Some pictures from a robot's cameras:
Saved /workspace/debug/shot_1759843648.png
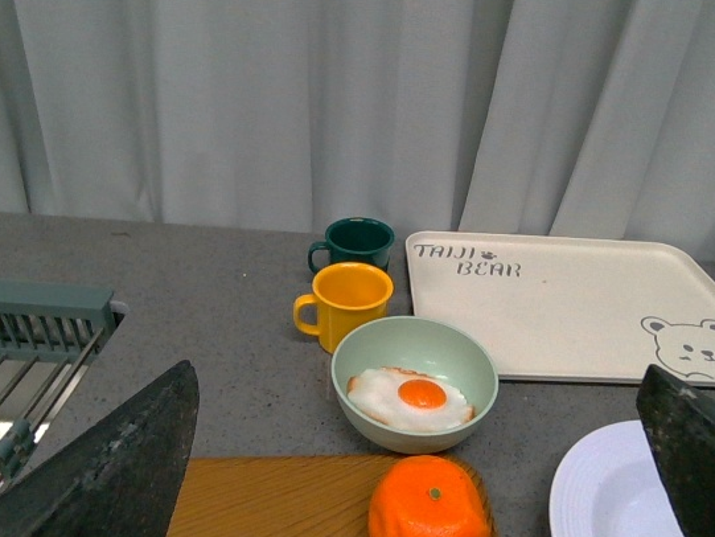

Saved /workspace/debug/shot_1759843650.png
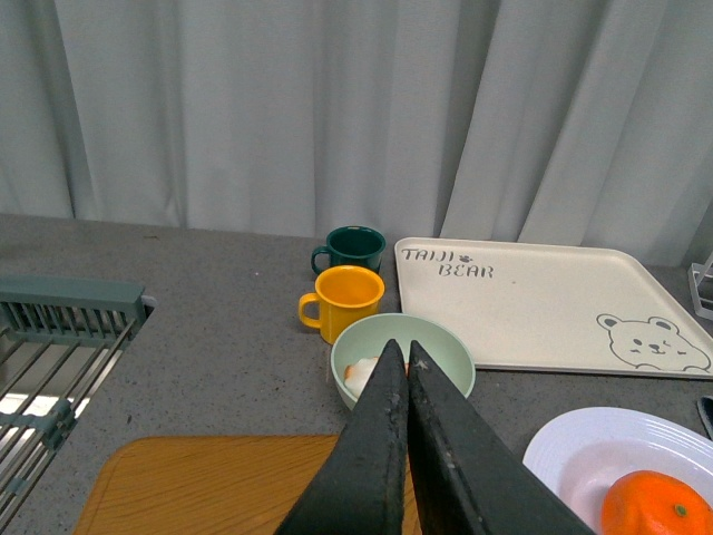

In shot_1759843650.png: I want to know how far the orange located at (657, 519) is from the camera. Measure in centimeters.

29.9 cm

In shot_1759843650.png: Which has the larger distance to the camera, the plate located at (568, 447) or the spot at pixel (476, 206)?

the spot at pixel (476, 206)

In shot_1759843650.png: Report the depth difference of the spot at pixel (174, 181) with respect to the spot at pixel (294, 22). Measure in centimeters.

14.9 cm

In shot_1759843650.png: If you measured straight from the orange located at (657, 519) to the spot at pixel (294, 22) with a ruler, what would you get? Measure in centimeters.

60.5 cm

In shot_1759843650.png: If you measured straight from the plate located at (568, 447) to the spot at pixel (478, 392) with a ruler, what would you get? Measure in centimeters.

10.4 cm

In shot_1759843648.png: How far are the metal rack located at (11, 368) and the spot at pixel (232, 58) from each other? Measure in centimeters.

42.2 cm

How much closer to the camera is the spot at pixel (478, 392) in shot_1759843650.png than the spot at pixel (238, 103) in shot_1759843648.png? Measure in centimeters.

17.3 cm

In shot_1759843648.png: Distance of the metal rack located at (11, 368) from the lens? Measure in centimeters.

57.3 cm

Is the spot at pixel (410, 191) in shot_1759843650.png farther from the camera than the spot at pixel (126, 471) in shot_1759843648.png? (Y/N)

Y

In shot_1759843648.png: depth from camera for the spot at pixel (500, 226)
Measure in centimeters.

70.5 cm

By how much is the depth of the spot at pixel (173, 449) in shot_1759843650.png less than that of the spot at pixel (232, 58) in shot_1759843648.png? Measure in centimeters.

23.9 cm

